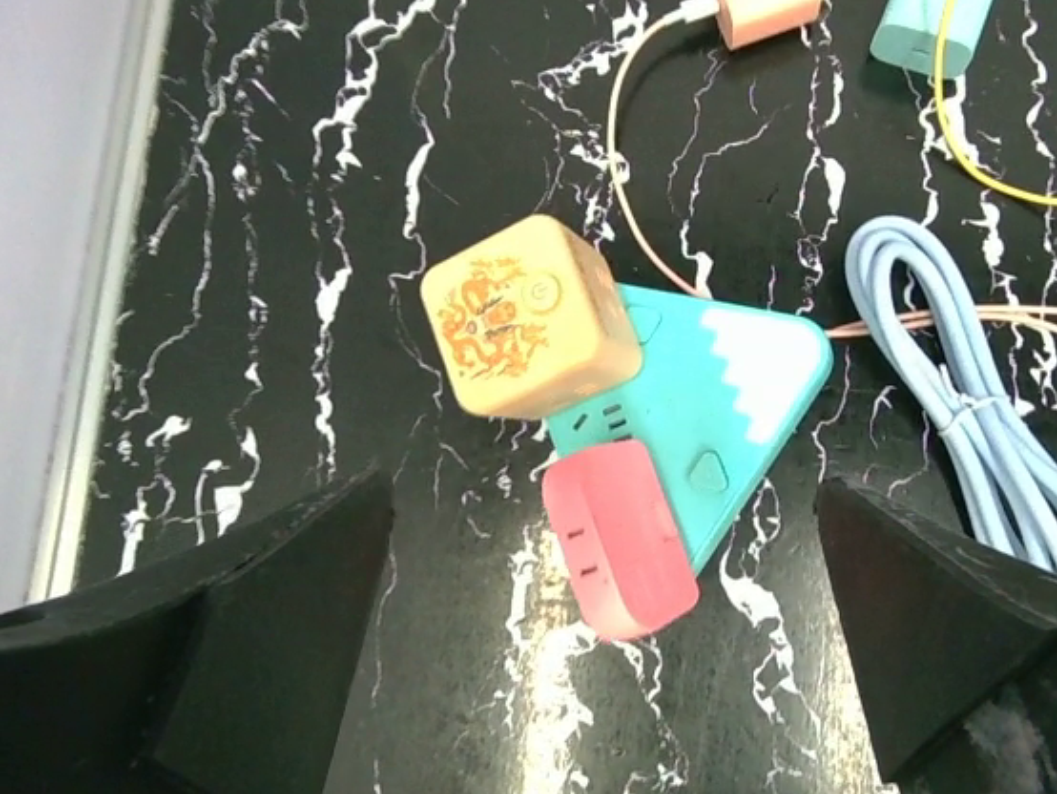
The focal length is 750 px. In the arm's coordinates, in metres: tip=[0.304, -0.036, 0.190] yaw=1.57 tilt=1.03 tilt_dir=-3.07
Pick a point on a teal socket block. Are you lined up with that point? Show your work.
Teal socket block: at (905, 41)
Spot straight below the gripper: (641, 500)
Error right in the picture ≈ 0.113 m
Error up in the picture ≈ 0.203 m
Picture right, in the arm's axes = (cos(yaw), sin(yaw)) = (cos(1.57), sin(1.57)) = (0.001, 1.000)
Picture up, in the arm's axes = (-sin(yaw), cos(yaw)) = (-1.000, 0.001)
Move = error right × picture right + error up × picture up = 0.113 × (0.001, 1.000) + 0.203 × (-1.000, 0.001) = (-0.203, 0.113) m
New position = tip + move = (0.304, -0.036) + (-0.203, 0.113) = (0.101, 0.077) m
Distance to move = √((-0.203)² + 0.113²) = 0.232 m
Lined up (within 0.02 m)? 0.232 ≥ 0.02, so no
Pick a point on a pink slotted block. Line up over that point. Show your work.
Pink slotted block: at (634, 585)
Spot straight below the gripper: (641, 500)
Error right in the picture ≈ -0.001 m
Error up in the picture ≈ -0.028 m
Picture right, in the arm's axes = (cos(yaw), sin(yaw)) = (cos(1.57), sin(1.57)) = (0.001, 1.000)
Picture up, in the arm's axes = (-sin(yaw), cos(yaw)) = (-1.000, 0.001)
Move = error right × picture right + error up × picture up = -0.001 × (0.001, 1.000) + (-0.028) × (-1.000, 0.001) = (0.028, -0.001) m
New position = tip + move = (0.304, -0.036) + (0.028, -0.001) = (0.332, -0.037) m
Distance to move = √(0.028² + (-0.001)²) = 0.028 m
Lined up already (within 0.02 m)? 0.028 ≥ 0.02, so no
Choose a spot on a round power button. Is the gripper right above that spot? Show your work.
Round power button: at (540, 291)
Spot straight below the gripper: (641, 500)
Error right in the picture ≈ -0.032 m
Error up in the picture ≈ 0.068 m
Picture right, in the arm's axes = (cos(yaw), sin(yaw)) = (cos(1.57), sin(1.57)) = (0.001, 1.000)
Picture up, in the arm's axes = (-sin(yaw), cos(yaw)) = (-1.000, 0.001)
Move = error right × picture right + error up × picture up = -0.032 × (0.001, 1.000) + 0.068 × (-1.000, 0.001) = (-0.068, -0.032) m
New position = tip + move = (0.304, -0.036) + (-0.068, -0.032) = (0.236, -0.068) m
Distance to move = √((-0.068)² + (-0.032)²) = 0.075 m
Lined up (within 0.02 m)? 0.075 ≥ 0.02, so no
